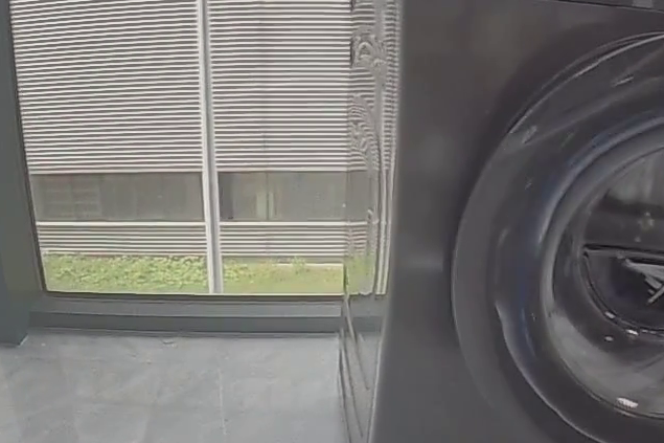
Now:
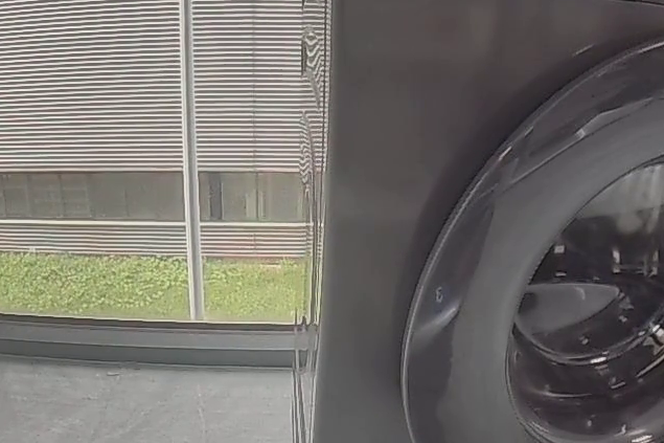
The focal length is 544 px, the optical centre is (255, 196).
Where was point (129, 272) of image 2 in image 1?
[180, 250]
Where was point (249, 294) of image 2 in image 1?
[290, 269]
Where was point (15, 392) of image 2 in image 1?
[77, 360]
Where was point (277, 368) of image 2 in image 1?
[323, 333]
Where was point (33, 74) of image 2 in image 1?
[96, 70]
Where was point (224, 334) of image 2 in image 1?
[267, 305]
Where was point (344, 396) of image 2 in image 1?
[406, 314]
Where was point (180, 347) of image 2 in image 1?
[228, 317]
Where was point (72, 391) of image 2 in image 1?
[131, 358]
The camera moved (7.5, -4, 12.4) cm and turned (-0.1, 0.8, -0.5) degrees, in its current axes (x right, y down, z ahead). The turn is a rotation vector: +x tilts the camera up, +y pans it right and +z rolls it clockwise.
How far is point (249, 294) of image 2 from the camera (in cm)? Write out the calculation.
Match in image 1: (290, 269)
Lens distortion: small
Without the rotation = (290, 269) rotated by (0.1, -0.8, 0.5) degrees = (282, 268)
Shift in x = 282 - 249 = 33 px
Pixels from centre = 282 - 255 = 27 px
Depth = (focal length * move right - pixels from centre * move ahead) / shift = (544 * 7.5 - 27 * 12.4) / 33 = (4080 - 334.8) / 33 = 3745.2 / 33 = 113.5 cm
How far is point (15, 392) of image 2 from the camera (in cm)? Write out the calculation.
Match in image 1: (77, 360)
Lens distortion: too large to triangulate
Depth ~ 100.7 cm
